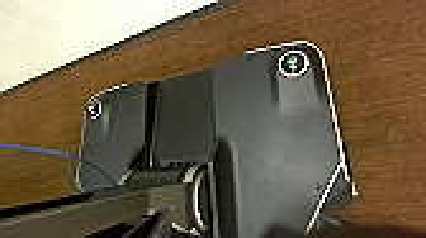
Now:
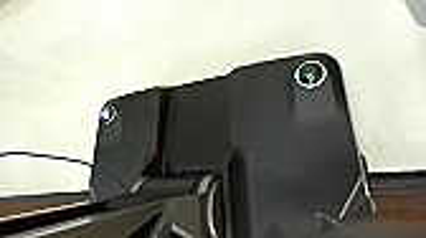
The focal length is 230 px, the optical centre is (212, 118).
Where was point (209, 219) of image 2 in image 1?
[195, 208]
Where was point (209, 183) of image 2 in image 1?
[194, 174]
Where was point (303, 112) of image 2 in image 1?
[286, 102]
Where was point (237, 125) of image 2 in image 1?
[222, 116]
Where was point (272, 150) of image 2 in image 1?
[257, 139]
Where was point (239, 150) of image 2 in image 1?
[225, 141]
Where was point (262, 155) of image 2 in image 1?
[247, 145]
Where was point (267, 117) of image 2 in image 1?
[252, 107]
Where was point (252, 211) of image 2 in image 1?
[238, 199]
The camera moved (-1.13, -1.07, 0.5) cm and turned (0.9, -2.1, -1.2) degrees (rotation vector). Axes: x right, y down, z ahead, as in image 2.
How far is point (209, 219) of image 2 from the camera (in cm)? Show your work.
In image 1: (195, 208)
Lens distortion: small
With the camera's turn undone = (195, 208) rotated by (-0.9, 2.1, 1.2) degrees = (201, 212)
Disparity in x = 201 - 209 = -8 px, too small to triangulate
Estimated depth ≈ 38.2 cm
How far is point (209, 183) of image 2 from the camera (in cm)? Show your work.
In image 1: (194, 174)
Lens distortion: small
With the camera's turn undone = (194, 174) rotated by (-0.9, 2.1, 1.2) degrees = (201, 177)
Disparity in x = 201 - 209 = -8 px, too small to triangulate
Estimated depth ≈ 40.0 cm
